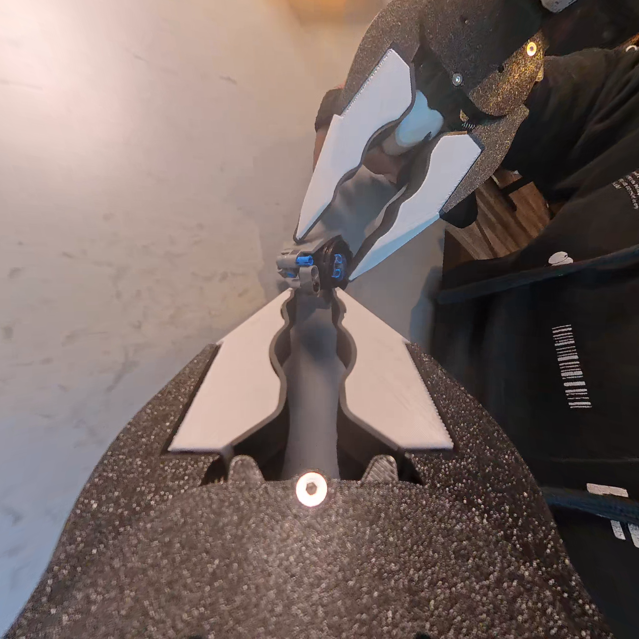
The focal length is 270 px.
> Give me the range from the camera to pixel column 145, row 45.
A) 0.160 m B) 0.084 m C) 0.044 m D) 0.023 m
A
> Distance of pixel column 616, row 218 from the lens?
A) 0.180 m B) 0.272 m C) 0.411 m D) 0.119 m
A
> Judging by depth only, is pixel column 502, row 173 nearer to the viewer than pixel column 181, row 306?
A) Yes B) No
B
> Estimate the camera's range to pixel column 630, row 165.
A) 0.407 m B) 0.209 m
B
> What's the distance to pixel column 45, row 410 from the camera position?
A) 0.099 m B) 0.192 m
A
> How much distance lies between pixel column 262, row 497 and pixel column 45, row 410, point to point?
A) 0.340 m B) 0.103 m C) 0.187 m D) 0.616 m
B
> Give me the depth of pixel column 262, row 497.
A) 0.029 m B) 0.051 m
B
